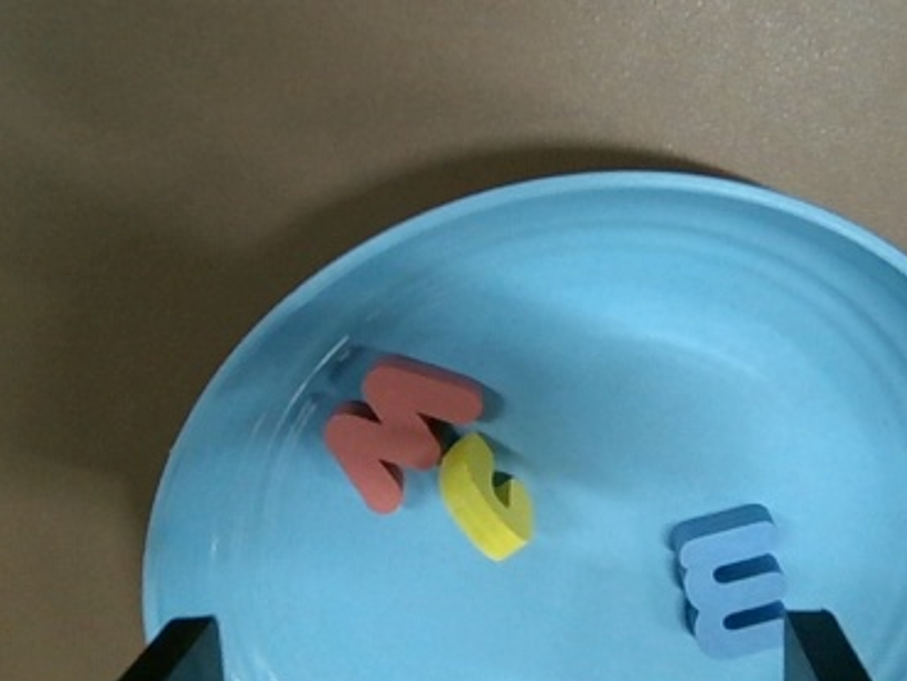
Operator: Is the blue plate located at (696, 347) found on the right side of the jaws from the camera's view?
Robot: yep
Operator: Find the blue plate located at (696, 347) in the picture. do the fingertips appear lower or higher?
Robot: lower
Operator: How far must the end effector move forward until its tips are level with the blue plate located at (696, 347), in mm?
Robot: approximately 48 mm
